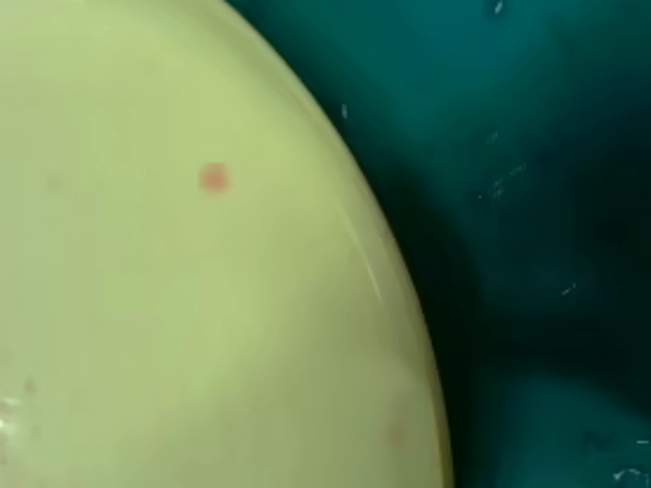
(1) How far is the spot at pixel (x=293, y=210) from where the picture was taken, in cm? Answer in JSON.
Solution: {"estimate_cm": 13.4}
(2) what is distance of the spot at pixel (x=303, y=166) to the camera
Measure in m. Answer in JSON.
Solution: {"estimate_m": 0.132}
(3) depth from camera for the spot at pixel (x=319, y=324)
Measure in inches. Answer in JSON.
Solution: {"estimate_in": 5.3}
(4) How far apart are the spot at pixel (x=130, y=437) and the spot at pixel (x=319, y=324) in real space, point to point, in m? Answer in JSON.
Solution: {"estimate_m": 0.049}
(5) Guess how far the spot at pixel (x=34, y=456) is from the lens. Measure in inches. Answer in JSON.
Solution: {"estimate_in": 6.5}
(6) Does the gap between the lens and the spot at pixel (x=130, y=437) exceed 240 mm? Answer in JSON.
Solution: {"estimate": false}
